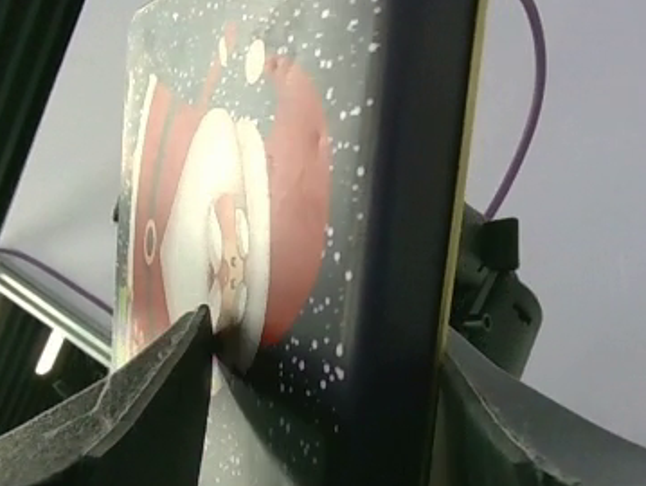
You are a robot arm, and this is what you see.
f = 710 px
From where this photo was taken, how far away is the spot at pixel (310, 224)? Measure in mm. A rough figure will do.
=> ~118 millimeters
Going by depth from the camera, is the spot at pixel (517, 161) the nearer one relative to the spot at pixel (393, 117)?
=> no
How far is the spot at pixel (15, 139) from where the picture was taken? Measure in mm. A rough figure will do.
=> ~2754 millimeters
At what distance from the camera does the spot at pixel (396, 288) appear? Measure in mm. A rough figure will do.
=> ~106 millimeters
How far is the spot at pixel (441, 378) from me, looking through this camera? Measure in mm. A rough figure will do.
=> ~109 millimeters
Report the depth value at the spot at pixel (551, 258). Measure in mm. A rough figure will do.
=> ~790 millimeters
